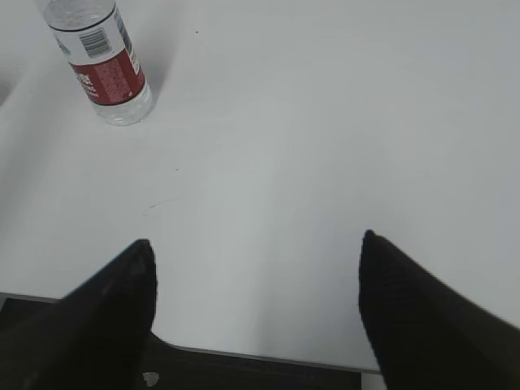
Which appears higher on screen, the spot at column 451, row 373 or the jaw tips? The jaw tips.
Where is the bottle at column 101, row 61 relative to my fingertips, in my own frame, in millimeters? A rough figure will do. 136 mm to the left, then 21 mm up, then 279 mm forward.
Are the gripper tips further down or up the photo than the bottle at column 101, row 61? Down.
